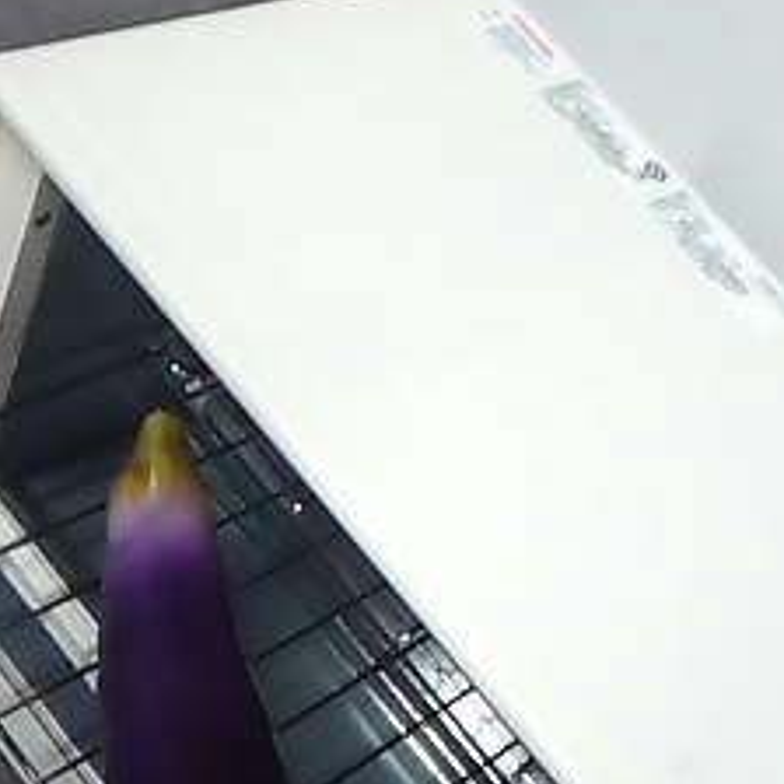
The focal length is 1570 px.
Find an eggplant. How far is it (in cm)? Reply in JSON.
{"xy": [201, 764], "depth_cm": 40.7}
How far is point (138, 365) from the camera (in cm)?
55.1
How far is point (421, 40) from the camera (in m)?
0.512
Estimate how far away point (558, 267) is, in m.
0.474
